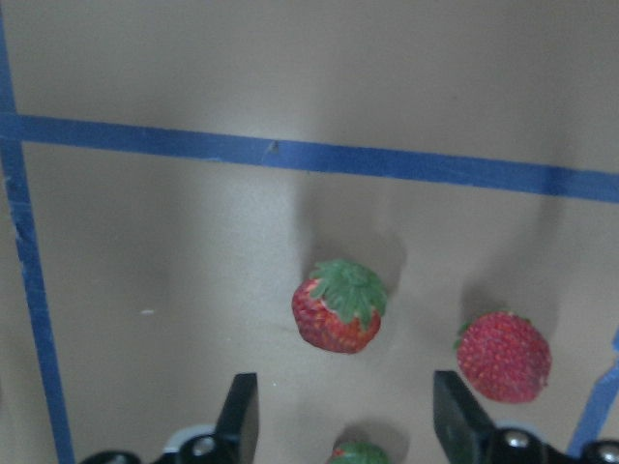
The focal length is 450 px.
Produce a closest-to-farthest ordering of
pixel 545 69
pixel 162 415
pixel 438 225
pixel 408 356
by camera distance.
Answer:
pixel 545 69 < pixel 438 225 < pixel 408 356 < pixel 162 415

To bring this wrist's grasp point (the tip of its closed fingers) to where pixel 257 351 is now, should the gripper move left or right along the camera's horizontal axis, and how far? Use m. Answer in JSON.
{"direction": "left", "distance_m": 0.035}

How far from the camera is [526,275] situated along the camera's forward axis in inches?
6.36

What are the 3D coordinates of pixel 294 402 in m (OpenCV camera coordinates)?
(-0.007, 0.074, 0.197)

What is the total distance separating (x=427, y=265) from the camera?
16.5cm

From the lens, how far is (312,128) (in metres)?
0.15

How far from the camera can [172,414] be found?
8.21 inches

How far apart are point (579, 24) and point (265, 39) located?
9.3 cm

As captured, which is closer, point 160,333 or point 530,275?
point 530,275

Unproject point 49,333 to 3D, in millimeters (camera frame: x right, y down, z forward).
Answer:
(-116, 45, 199)

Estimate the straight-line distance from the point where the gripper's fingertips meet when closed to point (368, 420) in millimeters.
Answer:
45

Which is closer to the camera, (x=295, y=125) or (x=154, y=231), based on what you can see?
(x=295, y=125)

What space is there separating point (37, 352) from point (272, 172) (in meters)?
0.14

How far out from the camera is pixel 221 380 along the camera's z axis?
19.7cm

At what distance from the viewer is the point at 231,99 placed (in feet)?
0.49

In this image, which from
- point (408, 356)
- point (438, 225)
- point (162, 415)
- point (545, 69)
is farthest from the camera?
point (162, 415)

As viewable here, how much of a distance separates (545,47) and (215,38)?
101 millimetres

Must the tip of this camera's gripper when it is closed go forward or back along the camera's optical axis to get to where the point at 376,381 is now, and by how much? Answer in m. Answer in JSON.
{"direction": "forward", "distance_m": 0.027}

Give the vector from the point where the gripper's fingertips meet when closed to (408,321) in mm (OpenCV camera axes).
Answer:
(26, -24, 14)

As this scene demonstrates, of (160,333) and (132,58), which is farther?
(160,333)

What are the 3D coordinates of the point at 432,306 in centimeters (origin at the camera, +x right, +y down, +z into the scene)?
(4.6, 2.8, 17.1)

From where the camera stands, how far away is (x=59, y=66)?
0.502 ft

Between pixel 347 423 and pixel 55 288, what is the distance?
0.454 ft

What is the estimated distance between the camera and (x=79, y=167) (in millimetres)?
167

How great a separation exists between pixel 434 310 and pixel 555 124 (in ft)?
0.25

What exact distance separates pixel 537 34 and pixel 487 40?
14 mm

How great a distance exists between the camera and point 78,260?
7.19 inches
